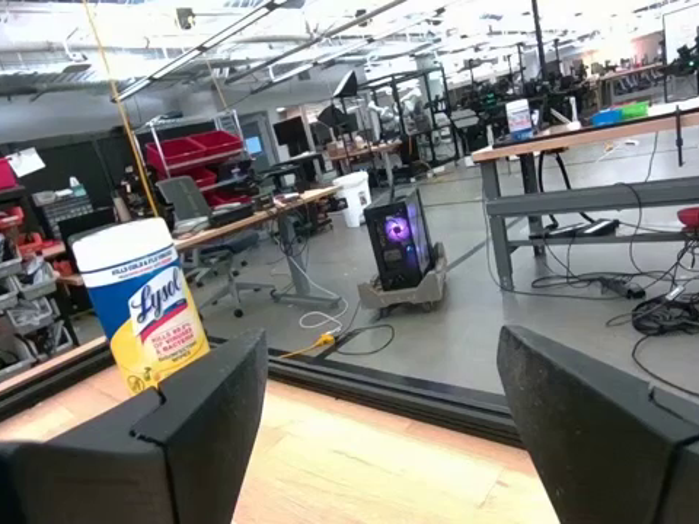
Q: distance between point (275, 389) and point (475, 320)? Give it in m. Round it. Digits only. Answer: 2.0
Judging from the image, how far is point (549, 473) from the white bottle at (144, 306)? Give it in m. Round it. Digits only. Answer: 0.5
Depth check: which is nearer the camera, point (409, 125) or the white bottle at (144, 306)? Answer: white bottle at (144, 306)
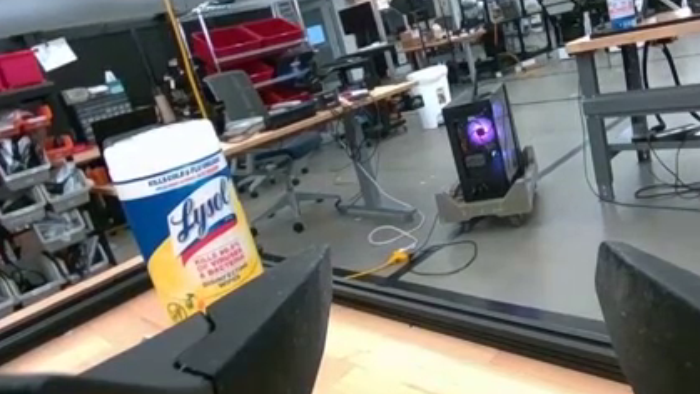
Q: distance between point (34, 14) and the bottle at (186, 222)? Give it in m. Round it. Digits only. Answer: 4.8
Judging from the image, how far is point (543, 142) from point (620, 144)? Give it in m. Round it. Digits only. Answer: 1.2
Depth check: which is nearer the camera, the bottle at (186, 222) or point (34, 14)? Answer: bottle at (186, 222)
